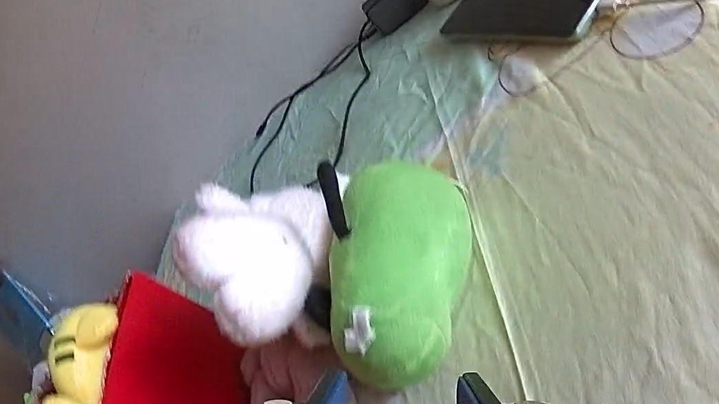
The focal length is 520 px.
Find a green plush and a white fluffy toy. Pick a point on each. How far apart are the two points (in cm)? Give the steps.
Green plush: at (400, 267), depth ≈ 23.5 cm
White fluffy toy: at (258, 251), depth ≈ 23.7 cm
Gap in the image plane ≈ 6.8 cm
Depth gap = 23.7 − 23.5 = 0.2 cm
Total distance = √(gap in the image plane² + depth gap²) = √(6.8² + 0.2²) = 6.8 cm
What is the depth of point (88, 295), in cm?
95.1
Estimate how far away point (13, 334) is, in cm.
94.9
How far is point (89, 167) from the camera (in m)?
0.717
